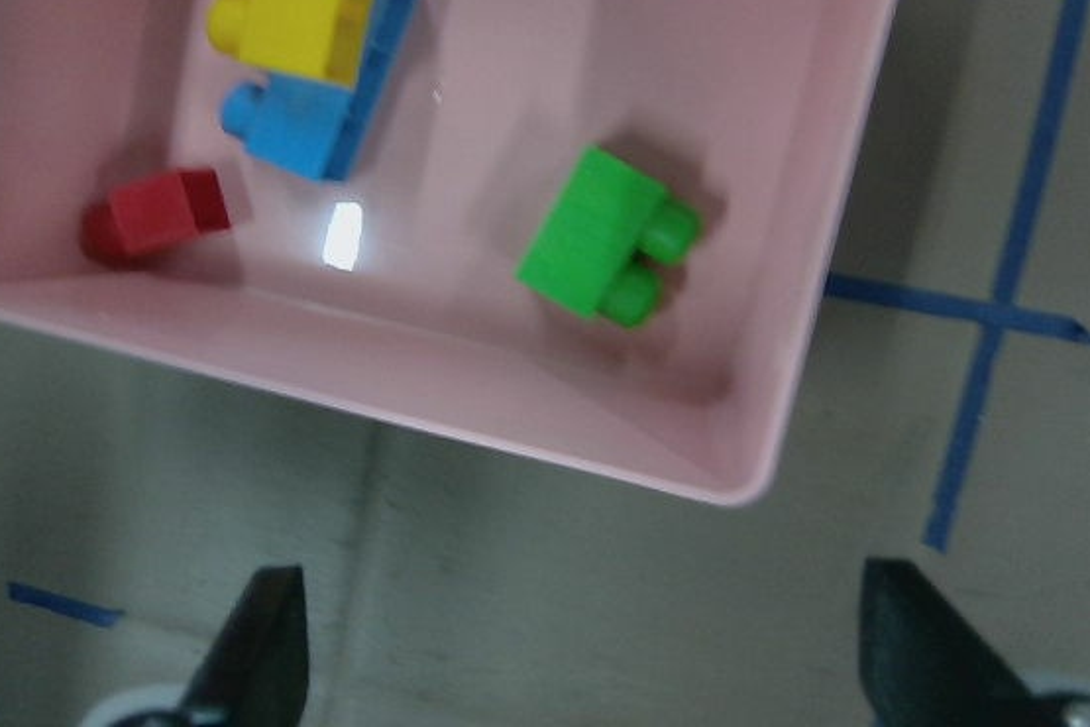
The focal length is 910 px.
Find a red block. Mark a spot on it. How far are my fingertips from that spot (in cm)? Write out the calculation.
Where the fingertips would meet: at (577, 584), depth: about 16.0 cm
Red block: at (173, 207), depth: about 40.5 cm
Ahead = object depth - fingertip depth = 40.5 - 16.0 = 24.5 cm
Right of the fingertips: about -16.1 cm
Down from the fingertips: about -7.9 cm
Straight-line distance = sqrt(ahead^2 + right^2 + down^2) = sqrt(24.5^2 + (-16.1)^2 + (-7.9)^2) = 30.4 cm
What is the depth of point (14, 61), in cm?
36.4
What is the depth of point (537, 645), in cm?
42.7
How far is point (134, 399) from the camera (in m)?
0.453
